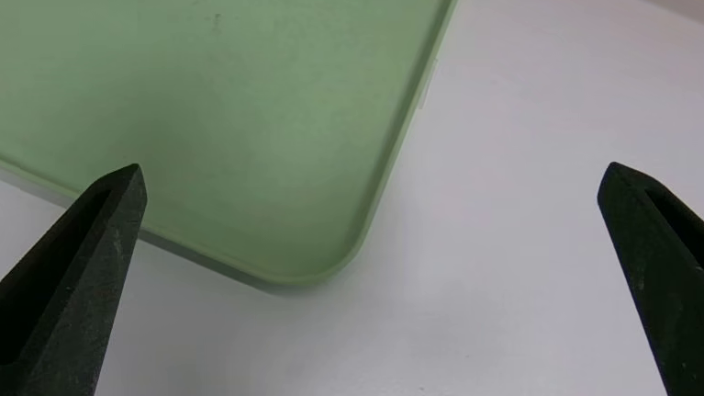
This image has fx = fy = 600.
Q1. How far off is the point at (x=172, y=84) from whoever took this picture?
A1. 28.5 centimeters.

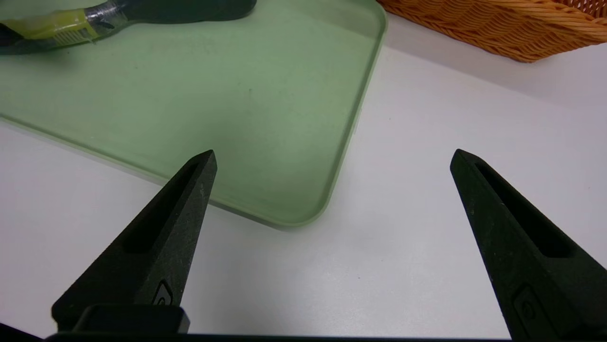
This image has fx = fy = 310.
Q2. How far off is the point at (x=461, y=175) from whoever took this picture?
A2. 10.9 centimeters.

